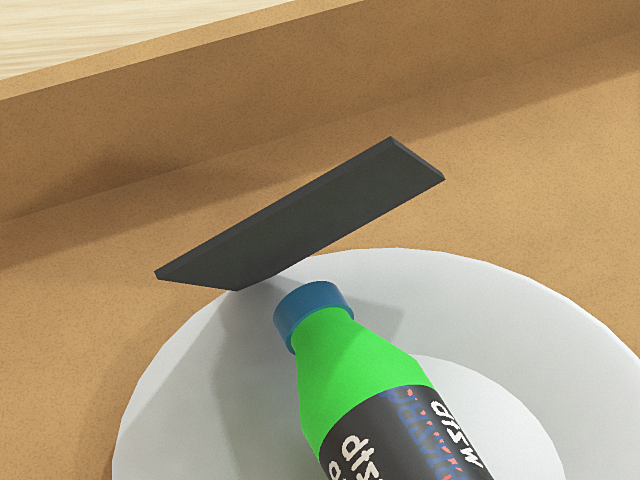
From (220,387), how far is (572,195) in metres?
0.20

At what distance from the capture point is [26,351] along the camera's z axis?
1.945ft

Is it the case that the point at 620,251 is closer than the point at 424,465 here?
No

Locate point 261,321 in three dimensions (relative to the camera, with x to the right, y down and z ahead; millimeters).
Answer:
(-25, 34, 591)

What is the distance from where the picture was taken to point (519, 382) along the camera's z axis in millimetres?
583

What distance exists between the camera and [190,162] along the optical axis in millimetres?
667

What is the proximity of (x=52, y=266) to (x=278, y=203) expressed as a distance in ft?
0.54

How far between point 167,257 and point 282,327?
3.73 inches

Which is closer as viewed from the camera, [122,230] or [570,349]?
[570,349]

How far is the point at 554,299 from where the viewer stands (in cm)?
60.0

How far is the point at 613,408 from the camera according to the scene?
56.8cm

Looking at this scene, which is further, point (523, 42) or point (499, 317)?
point (523, 42)

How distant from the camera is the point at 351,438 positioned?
1.653 ft

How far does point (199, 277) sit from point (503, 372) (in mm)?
138

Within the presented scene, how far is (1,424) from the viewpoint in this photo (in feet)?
1.86

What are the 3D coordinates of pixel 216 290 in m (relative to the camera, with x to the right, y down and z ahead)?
(-0.045, 0.022, 0.618)

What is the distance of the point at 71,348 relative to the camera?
59.5 centimetres
